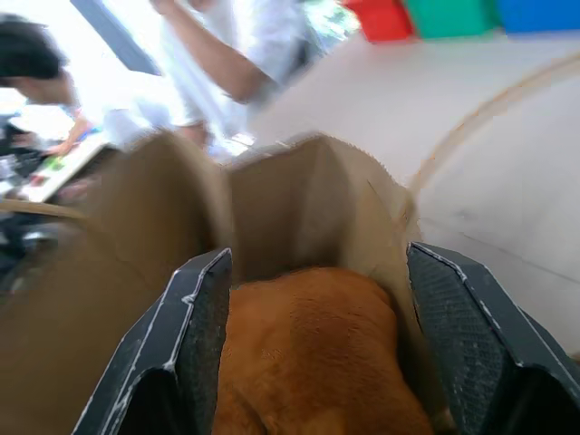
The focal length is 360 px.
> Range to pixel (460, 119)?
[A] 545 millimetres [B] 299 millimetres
B
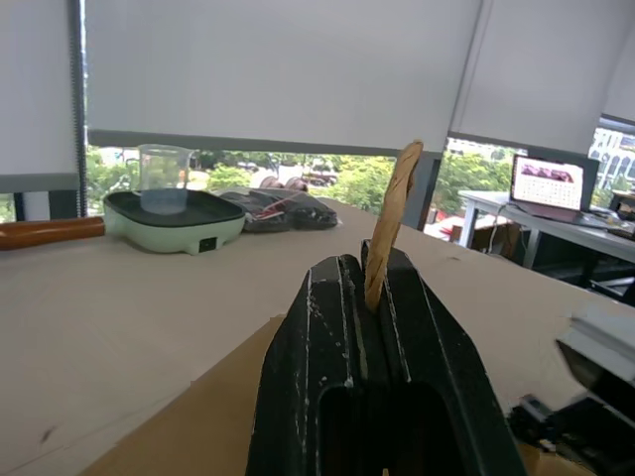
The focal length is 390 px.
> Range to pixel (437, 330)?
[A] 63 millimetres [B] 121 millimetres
A
